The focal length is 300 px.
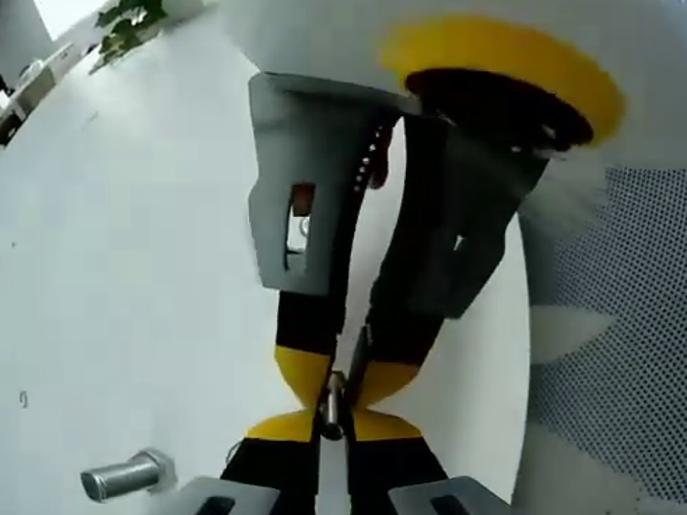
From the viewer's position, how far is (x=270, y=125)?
68mm

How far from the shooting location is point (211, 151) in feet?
0.796

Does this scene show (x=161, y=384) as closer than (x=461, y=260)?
No

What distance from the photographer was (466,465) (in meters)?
0.135

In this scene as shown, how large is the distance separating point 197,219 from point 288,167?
0.556 ft

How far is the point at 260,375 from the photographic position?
0.529 ft

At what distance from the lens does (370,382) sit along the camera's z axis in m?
0.107

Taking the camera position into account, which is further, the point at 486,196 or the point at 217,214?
the point at 217,214

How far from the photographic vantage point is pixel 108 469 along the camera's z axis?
0.088m

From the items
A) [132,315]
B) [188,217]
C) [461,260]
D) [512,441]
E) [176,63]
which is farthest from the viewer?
[176,63]

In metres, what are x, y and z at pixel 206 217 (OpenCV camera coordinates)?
(-0.105, -0.032, 0.210)

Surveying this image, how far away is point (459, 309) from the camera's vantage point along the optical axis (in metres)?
0.094

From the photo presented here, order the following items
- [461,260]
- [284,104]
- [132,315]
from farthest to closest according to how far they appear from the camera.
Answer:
[132,315] > [461,260] > [284,104]

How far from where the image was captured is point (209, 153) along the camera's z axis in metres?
0.242

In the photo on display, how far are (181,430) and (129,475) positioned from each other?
5.0 centimetres

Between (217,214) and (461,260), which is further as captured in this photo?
(217,214)

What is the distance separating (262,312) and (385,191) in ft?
0.410

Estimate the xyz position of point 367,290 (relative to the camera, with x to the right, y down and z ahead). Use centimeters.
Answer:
(1.5, 2.1, 18.5)

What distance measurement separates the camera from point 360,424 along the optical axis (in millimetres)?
86

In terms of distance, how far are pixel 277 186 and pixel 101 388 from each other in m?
0.213

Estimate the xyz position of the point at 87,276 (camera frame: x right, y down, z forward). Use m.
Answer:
(-0.226, 0.012, 0.189)

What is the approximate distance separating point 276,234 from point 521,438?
0.628 feet

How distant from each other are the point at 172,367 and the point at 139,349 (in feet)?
0.109
